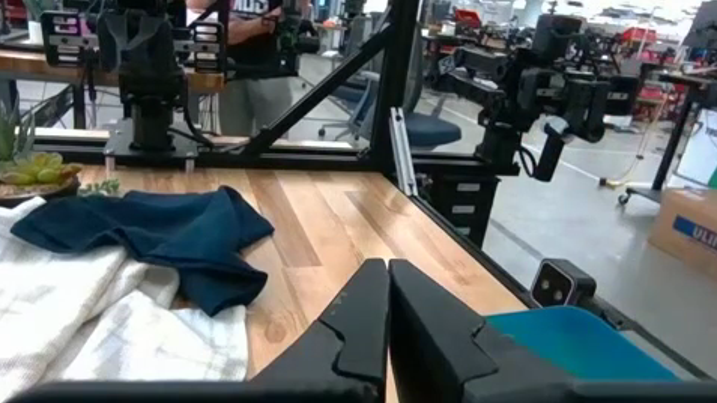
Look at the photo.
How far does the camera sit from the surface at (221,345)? 0.36 m
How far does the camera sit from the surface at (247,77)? 1.88 m
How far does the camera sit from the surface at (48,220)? 0.41 m
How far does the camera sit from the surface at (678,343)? 2.10 m
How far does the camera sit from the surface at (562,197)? 3.90 m
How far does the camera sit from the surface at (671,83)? 3.58 m
